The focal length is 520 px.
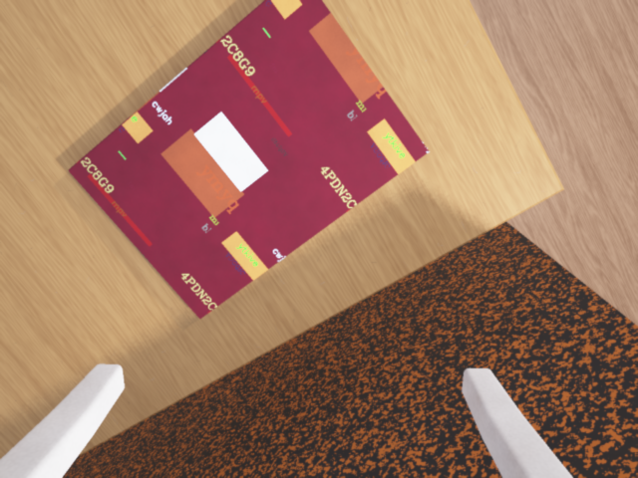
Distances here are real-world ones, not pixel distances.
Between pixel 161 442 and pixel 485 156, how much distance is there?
2.259 ft

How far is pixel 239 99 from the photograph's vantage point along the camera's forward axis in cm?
38.7

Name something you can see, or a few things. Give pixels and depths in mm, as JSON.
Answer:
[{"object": "book", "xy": [249, 151], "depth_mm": 398}]

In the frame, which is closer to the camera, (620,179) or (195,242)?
(195,242)

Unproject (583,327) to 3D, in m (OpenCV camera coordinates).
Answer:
(0.257, 0.086, 0.509)

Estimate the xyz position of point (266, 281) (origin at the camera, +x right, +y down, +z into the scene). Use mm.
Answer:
(-44, 36, 442)

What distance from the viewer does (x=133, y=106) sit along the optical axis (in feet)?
1.331

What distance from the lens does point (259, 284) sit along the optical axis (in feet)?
1.454

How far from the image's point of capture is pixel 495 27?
1.139m

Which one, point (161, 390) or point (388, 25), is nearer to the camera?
point (388, 25)

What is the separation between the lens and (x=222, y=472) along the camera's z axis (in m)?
0.648

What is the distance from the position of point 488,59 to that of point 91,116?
1.006 ft

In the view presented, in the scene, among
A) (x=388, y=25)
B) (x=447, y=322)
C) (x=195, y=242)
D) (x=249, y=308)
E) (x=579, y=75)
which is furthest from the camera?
(x=579, y=75)

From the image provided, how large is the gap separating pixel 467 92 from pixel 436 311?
377 millimetres

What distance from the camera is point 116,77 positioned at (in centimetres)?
40.0

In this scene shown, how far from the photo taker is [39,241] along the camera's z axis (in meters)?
0.440

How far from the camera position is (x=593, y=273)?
50.64 inches

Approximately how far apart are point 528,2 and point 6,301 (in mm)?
1133
